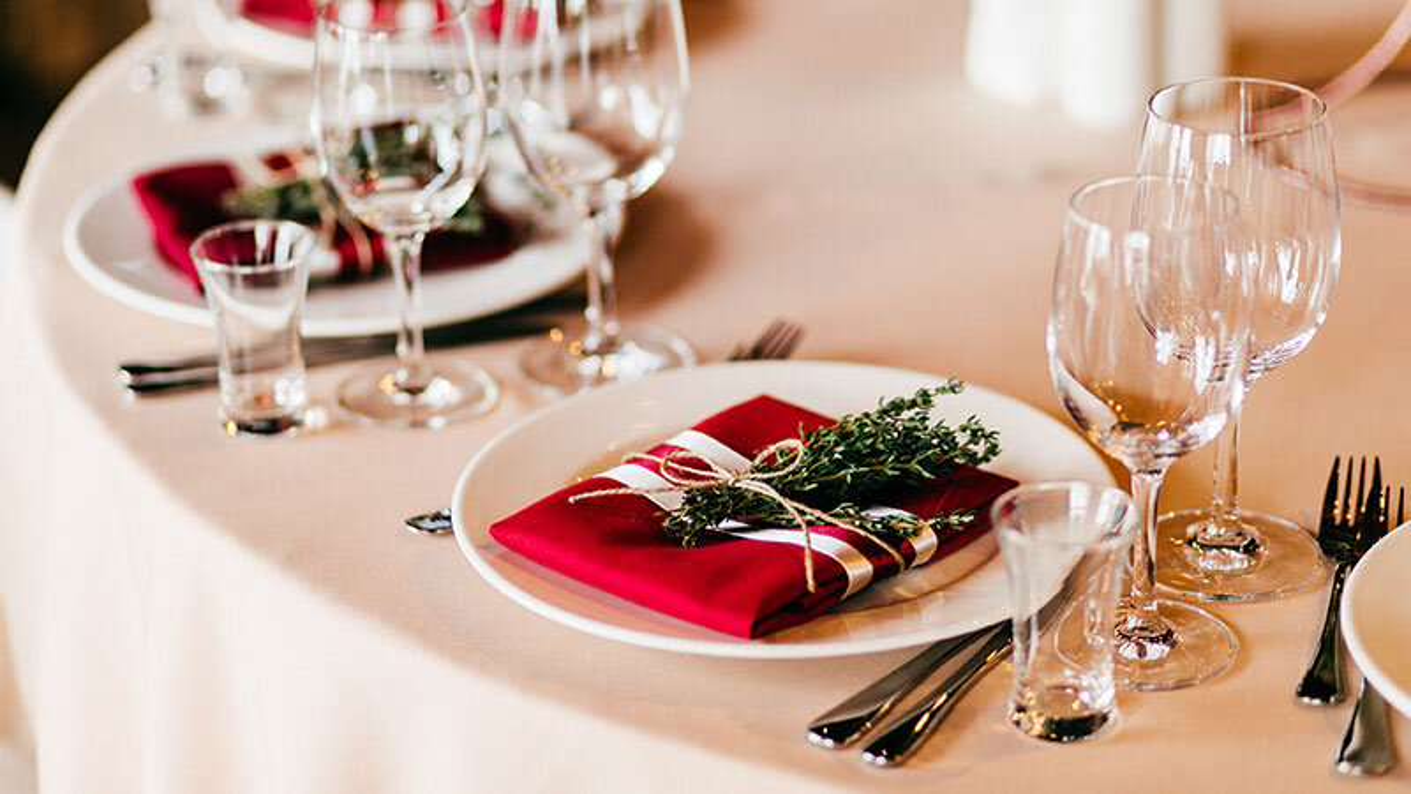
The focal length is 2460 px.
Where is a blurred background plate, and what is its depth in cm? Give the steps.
Location: (355, 302)
Endpoints: (64, 249), (582, 260)
Size in the image = √((582 − 64)² + (260 − 249)²) = 518 px
Real size ≈ 25.7 cm
Depth = focal length × real size ÷ size in the image = 2460 × 25.7 ÷ 518 = 122.1 cm
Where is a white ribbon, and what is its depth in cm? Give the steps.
Location: (752, 480)
Endpoints: (628, 456), (928, 558)
Size in the image = √((928 − 628)² + (558 − 456)²) = 317 px
Real size ≈ 12.3 cm
Depth = focal length × real size ÷ size in the image = 2460 × 12.3 ÷ 317 = 95.5 cm
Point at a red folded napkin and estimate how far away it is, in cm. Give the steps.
Location: (731, 561)
Endpoints: (498, 540), (988, 526)
Size in the image = √((988 − 498)² + (540 − 526)²) = 490 px
Real size ≈ 18.0 cm
Depth = focal length × real size ÷ size in the image = 2460 × 18.0 ÷ 490 = 90.4 cm
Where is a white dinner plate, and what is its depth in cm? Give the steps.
Location: (695, 399)
Endpoints: (452, 500), (1108, 479)
Size in the image = √((1108 − 452)² + (500 − 479)²) = 656 px
Real size ≈ 26.6 cm
Depth = focal length × real size ÷ size in the image = 2460 × 26.6 ÷ 656 = 99.8 cm
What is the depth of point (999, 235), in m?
1.288
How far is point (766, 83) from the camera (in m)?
1.546
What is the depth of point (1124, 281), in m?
0.846
